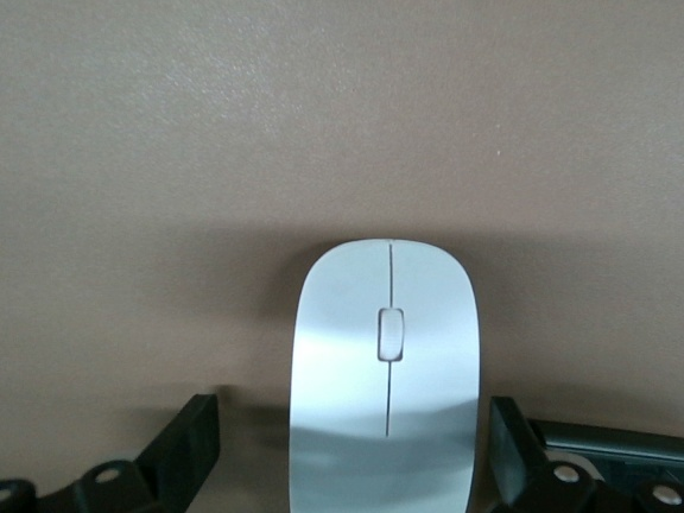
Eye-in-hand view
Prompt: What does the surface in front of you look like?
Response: It is a plain, smooth, brownish-beige surface with a slight sheen.

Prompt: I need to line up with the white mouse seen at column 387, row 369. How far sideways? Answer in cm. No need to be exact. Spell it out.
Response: One centimetre right

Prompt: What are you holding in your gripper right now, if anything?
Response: Nothing; the jaws are open.

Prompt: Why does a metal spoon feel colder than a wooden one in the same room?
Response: Metal conducts heat away from your hand faster than wood does, so it feels colder even at the same temperature.

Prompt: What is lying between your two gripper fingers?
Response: A white computer mouse.

